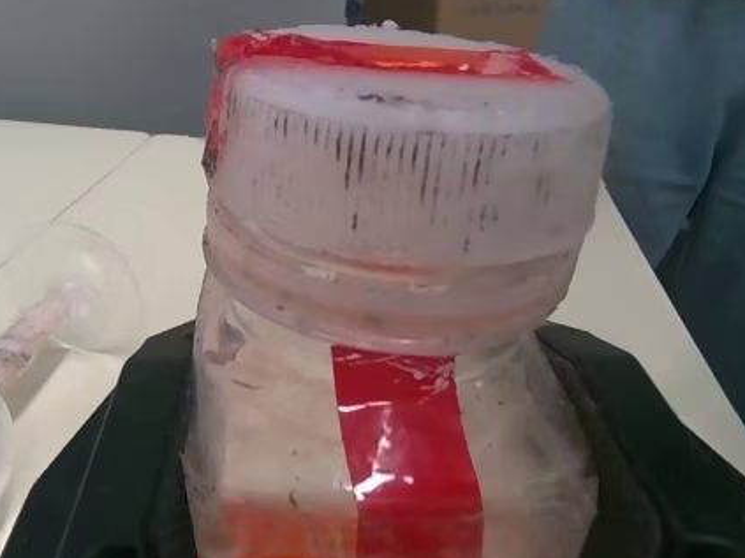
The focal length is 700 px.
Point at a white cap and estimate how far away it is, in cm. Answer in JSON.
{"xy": [439, 187], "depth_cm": 5.7}
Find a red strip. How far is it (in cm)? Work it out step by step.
Position in the image: (413, 472)
Opposite edges: (357, 522), (481, 515)
Size in the image = √((481 - 357)² + (522 - 515)²) = 124 px
Real size ≈ 1.1 cm
Depth = focal length · real size / size in the image = 700 · 1.1 / 124 = 6.2 cm
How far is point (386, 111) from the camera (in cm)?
5.6
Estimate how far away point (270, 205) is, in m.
0.061
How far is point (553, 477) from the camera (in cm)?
6.6
